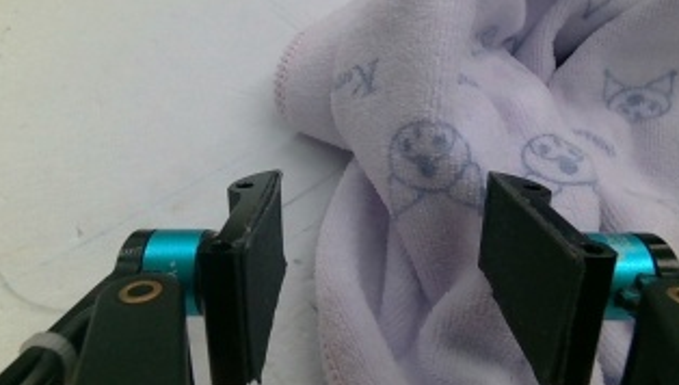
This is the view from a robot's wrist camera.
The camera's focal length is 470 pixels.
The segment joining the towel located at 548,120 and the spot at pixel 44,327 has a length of 16.2 centimetres.
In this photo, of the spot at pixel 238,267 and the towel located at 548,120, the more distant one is the towel located at 548,120.
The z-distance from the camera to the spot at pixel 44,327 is 12.2 centimetres.
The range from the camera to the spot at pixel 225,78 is 19.2 centimetres.
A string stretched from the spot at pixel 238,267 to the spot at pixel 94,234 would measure 9.0 centimetres.
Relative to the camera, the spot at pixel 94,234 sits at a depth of 14.0 centimetres.
